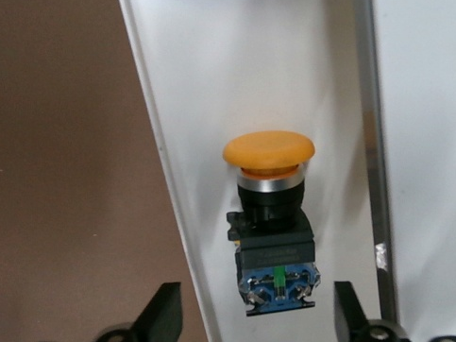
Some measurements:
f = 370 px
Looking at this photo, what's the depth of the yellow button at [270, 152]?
approx. 0.136 metres
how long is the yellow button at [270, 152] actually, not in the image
approx. 0.035 metres
